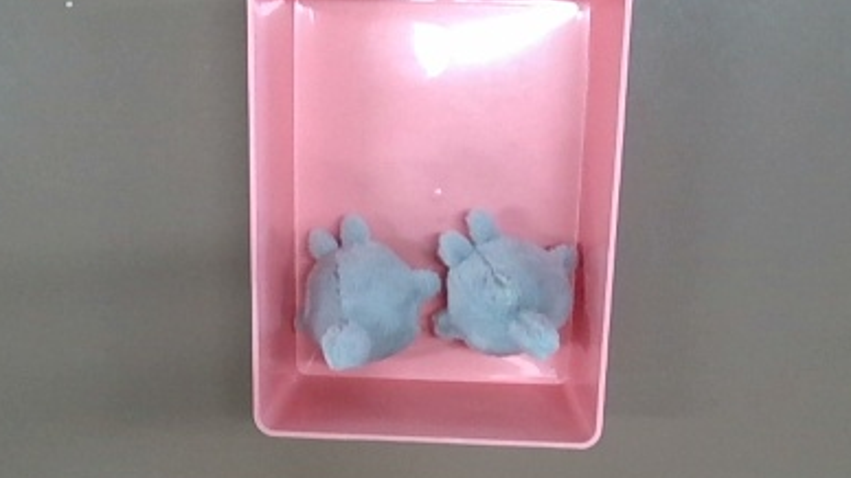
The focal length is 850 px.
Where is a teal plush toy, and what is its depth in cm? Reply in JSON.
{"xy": [362, 303], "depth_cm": 60.6}
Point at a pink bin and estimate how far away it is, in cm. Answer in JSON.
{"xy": [426, 90], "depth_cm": 63.7}
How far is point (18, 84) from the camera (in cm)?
65.0
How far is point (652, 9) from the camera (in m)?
0.615
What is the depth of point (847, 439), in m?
0.676
